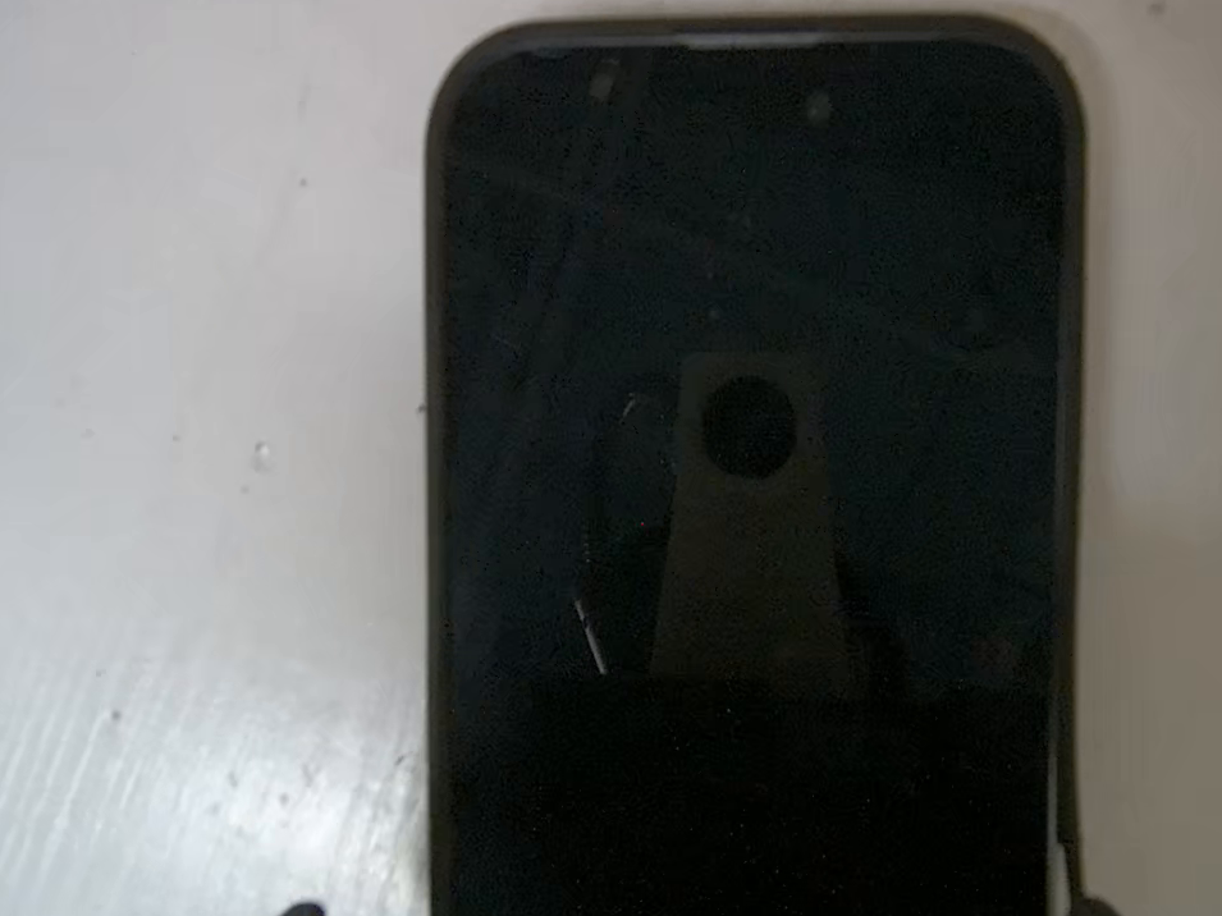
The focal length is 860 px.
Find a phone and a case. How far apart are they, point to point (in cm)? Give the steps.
Phone: at (750, 513), depth ≈ 9.9 cm
Case: at (436, 513), depth ≈ 10.2 cm
Difference across the image ≈ 3.7 cm
Depth difference = 10.2 - 9.9 = 0.3 cm
Straight-line distance = √(difference across the image² + depth difference²) = √(3.7² + 0.3²) = 3.7 cm
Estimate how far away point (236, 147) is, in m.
0.11
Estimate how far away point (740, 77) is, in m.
0.10
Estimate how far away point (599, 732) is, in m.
0.10
